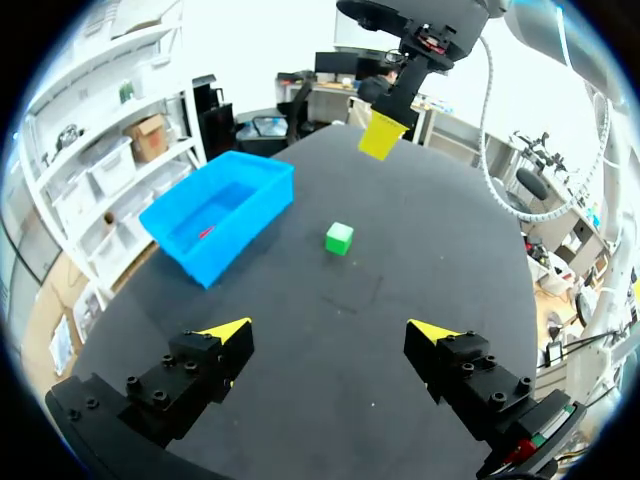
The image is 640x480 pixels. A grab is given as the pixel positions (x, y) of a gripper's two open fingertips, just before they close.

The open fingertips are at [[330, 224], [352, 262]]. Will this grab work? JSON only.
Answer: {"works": true}

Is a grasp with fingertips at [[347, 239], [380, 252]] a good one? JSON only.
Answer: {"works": false, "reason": "finger_hits_object"}

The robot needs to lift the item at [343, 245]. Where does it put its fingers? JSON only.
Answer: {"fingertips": [[322, 236], [355, 249]]}

